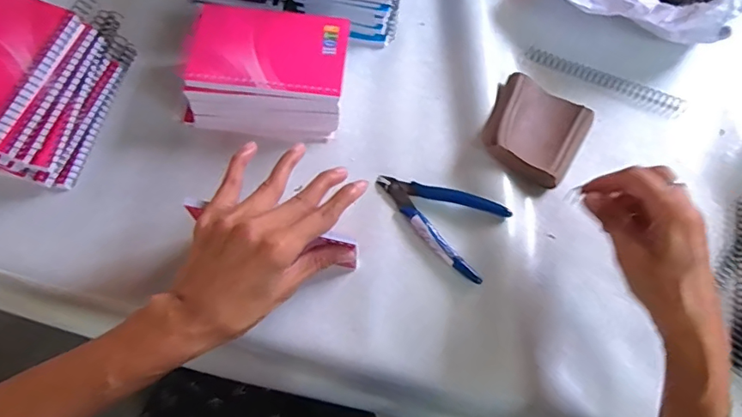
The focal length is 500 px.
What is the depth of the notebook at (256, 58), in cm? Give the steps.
Opposite edges: (189, 43), (345, 60)
Real size across the line of sight ≈ 13.6 cm
Apparent size = √((345 − 189)² + (60 − 43)²) = 157 px
Depth = focal length × real size ÷ apparent size = 500 × 13.6 ÷ 157 = 43.3 cm
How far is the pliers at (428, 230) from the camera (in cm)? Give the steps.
Opposite edges: (377, 176), (479, 283)
Real size across the line of sight ≈ 13.1 cm
Apparent size = √((479 − 377)² + (283 − 176)²) = 148 px
Depth = focal length × real size ÷ apparent size = 500 × 13.1 ÷ 148 = 44.3 cm
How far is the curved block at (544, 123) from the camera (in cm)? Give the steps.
Opposite edges: (492, 109), (577, 154)
Real size across the line of sight ≈ 8.9 cm
Apparent size = √((577 − 492)² + (154 − 109)²) = 96 px
Depth = focal length × real size ÷ apparent size = 500 × 8.9 ÷ 96 = 46.4 cm
